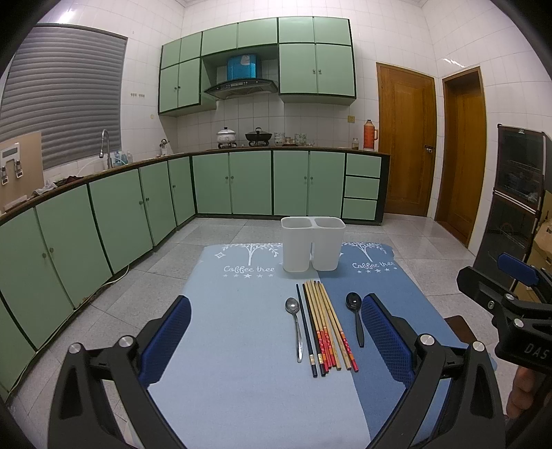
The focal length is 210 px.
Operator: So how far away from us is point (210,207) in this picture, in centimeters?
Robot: 237.9 cm
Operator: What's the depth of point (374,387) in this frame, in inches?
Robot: 9.2 in
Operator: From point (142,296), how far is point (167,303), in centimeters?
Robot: 21.9 cm
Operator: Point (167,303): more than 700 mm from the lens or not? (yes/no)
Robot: yes
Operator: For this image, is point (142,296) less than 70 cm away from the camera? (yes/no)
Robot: no
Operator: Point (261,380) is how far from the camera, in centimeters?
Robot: 26.3 cm
